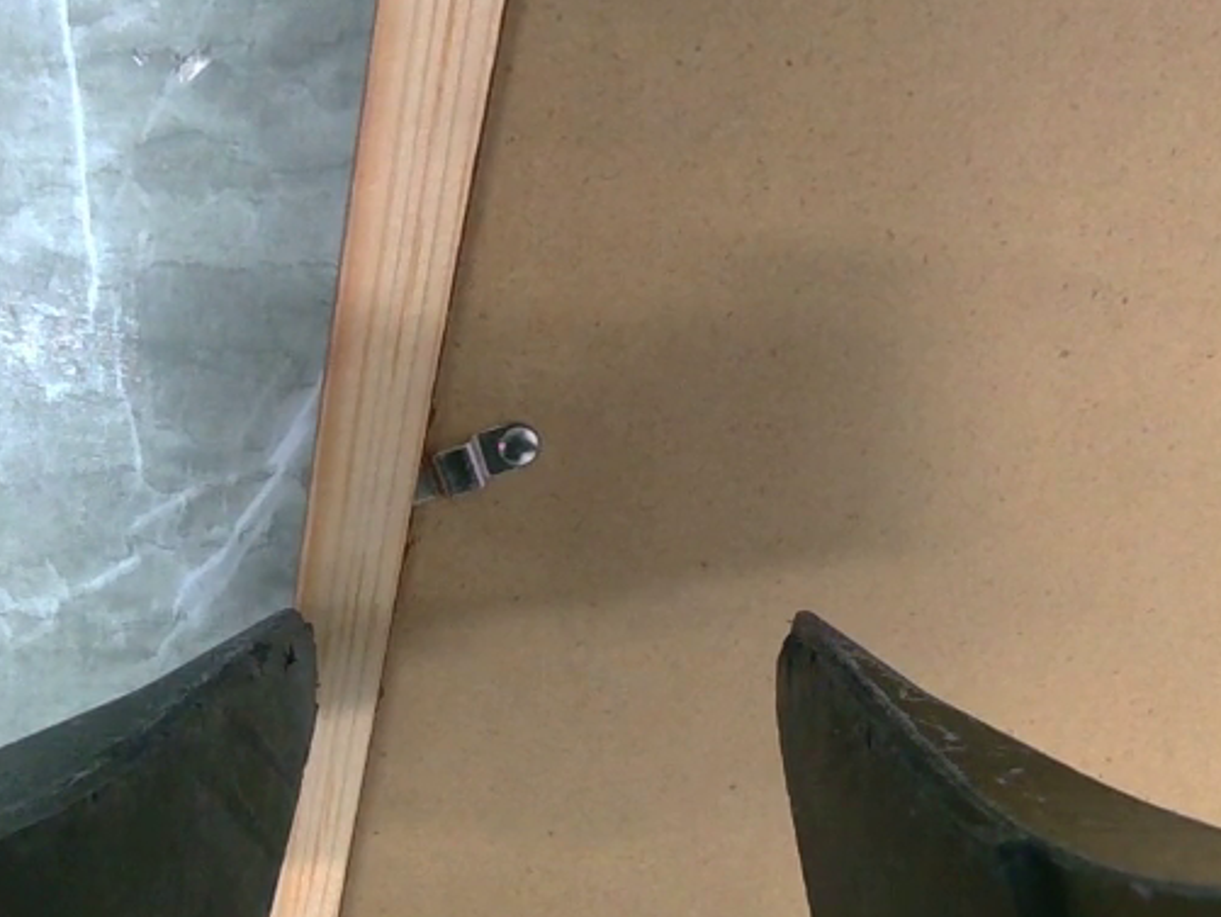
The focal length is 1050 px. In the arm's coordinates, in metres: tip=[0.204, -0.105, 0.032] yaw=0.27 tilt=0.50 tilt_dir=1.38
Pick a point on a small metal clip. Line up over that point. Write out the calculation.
Small metal clip: at (456, 473)
Spot straight below the gripper: (514, 550)
Gap right in the image ≈ -0.008 m
Gap up in the image ≈ 0.016 m
Image right, in the arm's axes = (cos(yaw), sin(yaw)) = (cos(0.27), sin(0.27)) = (0.964, 0.267)
Image up, in the arm's axes = (-sin(yaw), cos(yaw)) = (-0.267, 0.964)
Move = gap right × image right + gap up × image up = -0.008 × (0.964, 0.267) + 0.016 × (-0.267, 0.964) = (-0.012, 0.013) m
Target = tip + move = (0.204, -0.105) + (-0.012, 0.013) = (0.192, -0.092) m
Distance to move = √((-0.012)² + 0.013²) = 0.018 m
Lined up before moving (within 0.02 m)? 0.018 < 0.02, so yes
